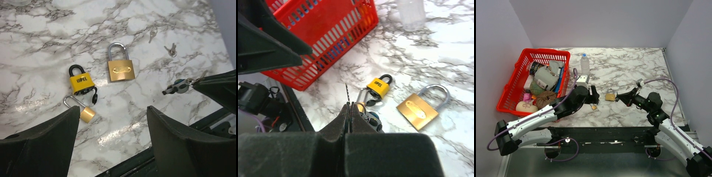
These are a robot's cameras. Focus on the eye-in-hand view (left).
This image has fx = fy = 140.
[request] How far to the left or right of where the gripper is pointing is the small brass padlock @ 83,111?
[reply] left: 7.0 centimeters
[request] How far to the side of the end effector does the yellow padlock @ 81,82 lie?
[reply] left: 7.3 centimeters
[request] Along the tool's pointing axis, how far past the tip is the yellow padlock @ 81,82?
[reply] 12.5 centimeters
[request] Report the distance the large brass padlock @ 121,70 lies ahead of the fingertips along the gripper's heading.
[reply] 18.4 centimeters
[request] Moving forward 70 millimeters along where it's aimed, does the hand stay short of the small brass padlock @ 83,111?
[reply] yes
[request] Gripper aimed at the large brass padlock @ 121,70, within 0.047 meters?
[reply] no
